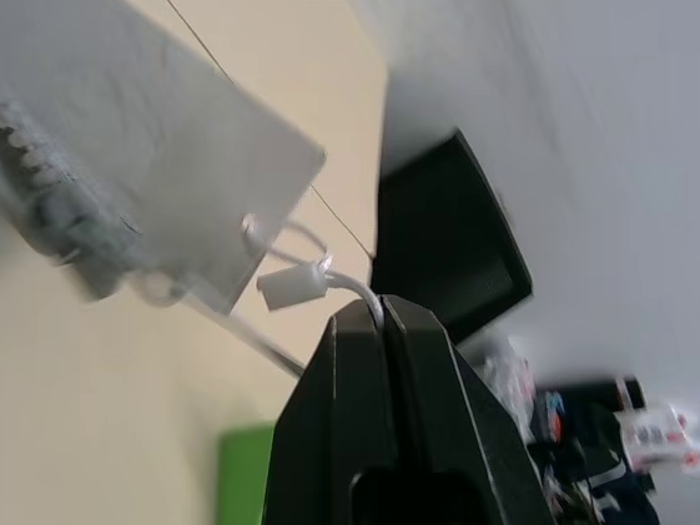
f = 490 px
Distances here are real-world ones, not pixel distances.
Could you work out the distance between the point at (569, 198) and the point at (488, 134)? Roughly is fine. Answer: 205 mm
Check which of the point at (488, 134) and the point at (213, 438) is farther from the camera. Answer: the point at (488, 134)
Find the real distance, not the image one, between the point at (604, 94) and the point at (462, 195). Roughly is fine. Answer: 277 mm
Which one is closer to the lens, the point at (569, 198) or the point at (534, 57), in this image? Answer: the point at (534, 57)
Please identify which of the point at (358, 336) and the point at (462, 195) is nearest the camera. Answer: the point at (358, 336)
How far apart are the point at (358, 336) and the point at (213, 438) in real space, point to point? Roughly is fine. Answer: 184 mm
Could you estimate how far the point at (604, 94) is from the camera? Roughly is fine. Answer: 818 mm
